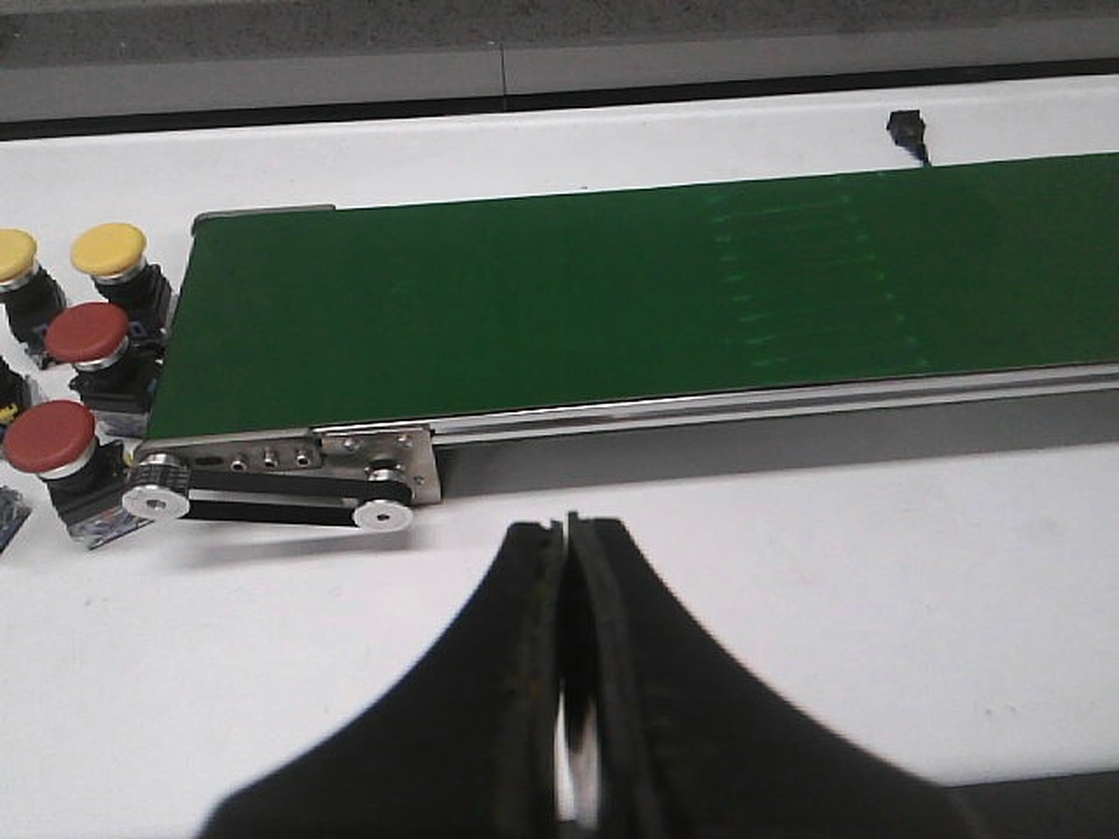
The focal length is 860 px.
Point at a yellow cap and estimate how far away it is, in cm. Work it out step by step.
Location: (107, 249)
Edge pixels: (72, 249), (144, 249)
Apparent size = 144 - 72 = 72 px
True size ≈ 3.7 cm
Distance from the camera = focal length × true size / apparent size = 860 × 3.7 / 72 = 44.2 cm
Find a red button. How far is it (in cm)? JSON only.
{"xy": [48, 436], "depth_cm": 38.1}
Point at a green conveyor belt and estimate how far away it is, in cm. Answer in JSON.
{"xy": [472, 306], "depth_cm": 43.4}
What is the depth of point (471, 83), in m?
0.636
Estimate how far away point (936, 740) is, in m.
0.370
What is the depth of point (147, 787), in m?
0.361
